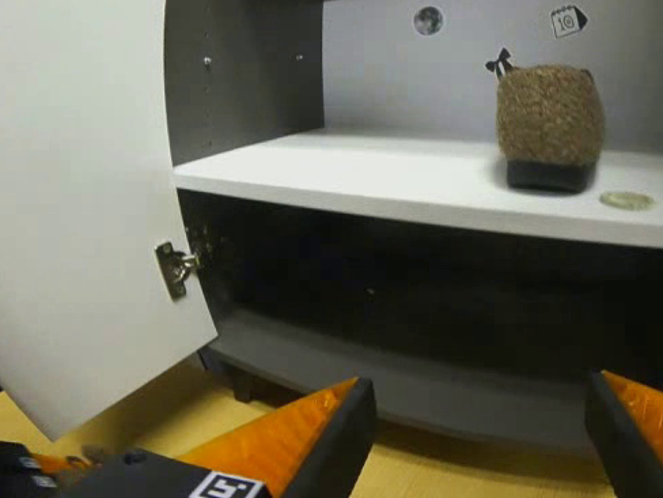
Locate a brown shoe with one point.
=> There isn't a brown shoe in this view.
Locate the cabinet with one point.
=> (473, 189)
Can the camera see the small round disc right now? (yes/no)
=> yes
